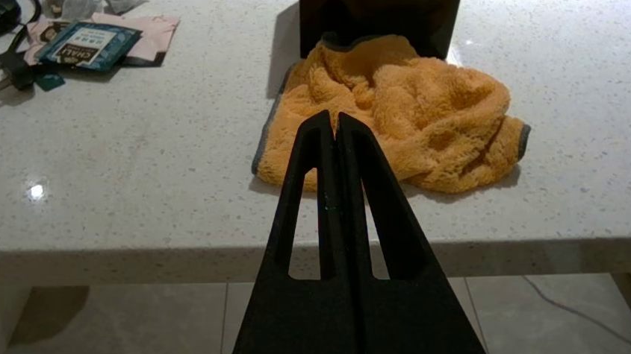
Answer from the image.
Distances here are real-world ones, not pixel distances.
<question>I'd like to know the distance between the spot at (622, 52) and the spot at (567, 302).</question>
<answer>Approximately 34.8 inches.</answer>
<question>Is it the case that the orange crumpled cloth at (403, 107) is closer to the camera than the spot at (111, 80)? Write 1 for yes and 0 for no. Not visible? Then just say "not visible".</question>
<answer>1.</answer>
<question>How far off is the spot at (232, 36) from whoever took this picture?</question>
<answer>Approximately 18.4 inches.</answer>
